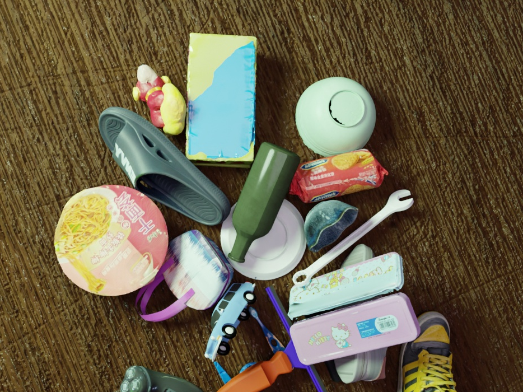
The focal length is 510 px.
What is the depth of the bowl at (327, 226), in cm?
90.0
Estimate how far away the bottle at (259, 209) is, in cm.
87.0
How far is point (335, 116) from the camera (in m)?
0.883
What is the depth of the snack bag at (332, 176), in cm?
91.2
